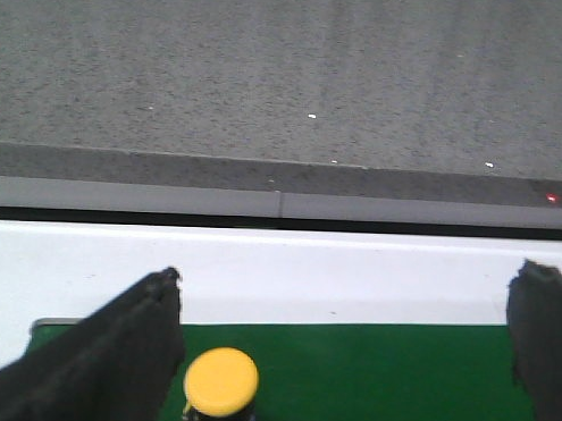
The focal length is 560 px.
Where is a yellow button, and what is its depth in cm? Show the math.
Pixel: (221, 378)
Edge pixels: (194, 408), (247, 355)
Apparent span = sqrt((247 - 194)**2 + (408 - 355)**2) = 75 px
Actual span ~ 3.6 cm
Distance = focal length * actual span / apparent span = 560 * 3.6 / 75 = 26.9 cm
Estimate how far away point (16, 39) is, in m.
0.618
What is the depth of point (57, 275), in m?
0.505
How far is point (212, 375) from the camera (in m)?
0.283
